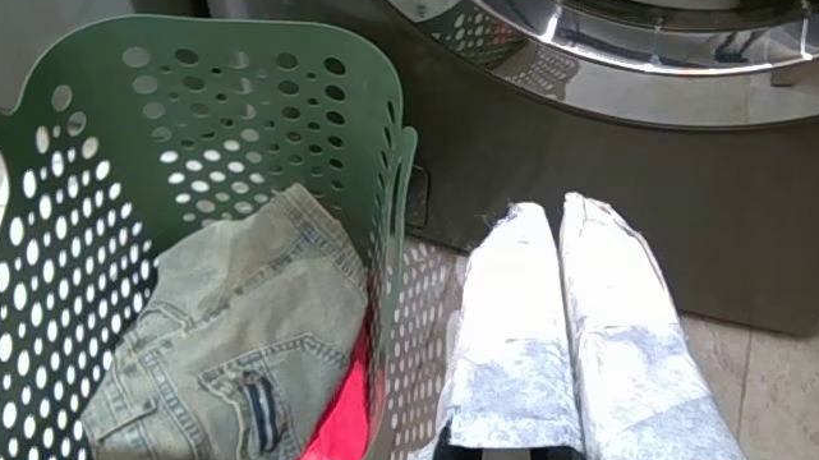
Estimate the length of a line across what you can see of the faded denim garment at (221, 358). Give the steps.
True span ≈ 17.6 cm
Edges: (138, 317), (323, 409)
Apparent span = √((323 - 138)² + (409 - 317)²) = 207 px
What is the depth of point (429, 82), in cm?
68.3
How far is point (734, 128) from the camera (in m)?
0.62
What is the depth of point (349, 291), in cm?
72.6
